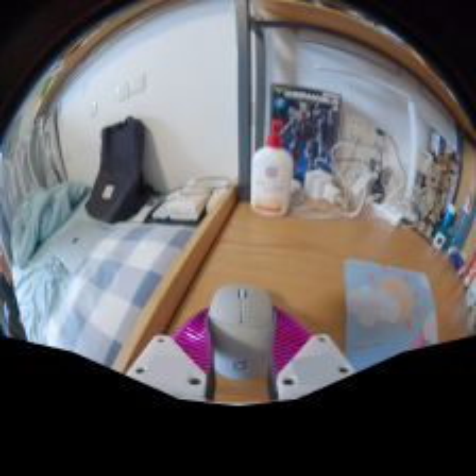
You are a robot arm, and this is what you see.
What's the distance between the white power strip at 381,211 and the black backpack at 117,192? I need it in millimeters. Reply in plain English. I'd say 956 mm.
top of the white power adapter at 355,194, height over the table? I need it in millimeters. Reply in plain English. It reaches 103 mm.
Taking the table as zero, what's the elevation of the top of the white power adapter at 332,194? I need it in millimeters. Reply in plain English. Its top is 45 mm up.
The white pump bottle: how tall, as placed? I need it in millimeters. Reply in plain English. It's 163 mm tall.
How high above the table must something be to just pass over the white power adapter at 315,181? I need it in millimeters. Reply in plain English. Its top is 62 mm up.
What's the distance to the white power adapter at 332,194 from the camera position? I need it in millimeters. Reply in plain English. Approximately 424 mm.
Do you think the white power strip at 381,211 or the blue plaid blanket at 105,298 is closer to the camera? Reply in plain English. Pretty sure it's the blue plaid blanket.
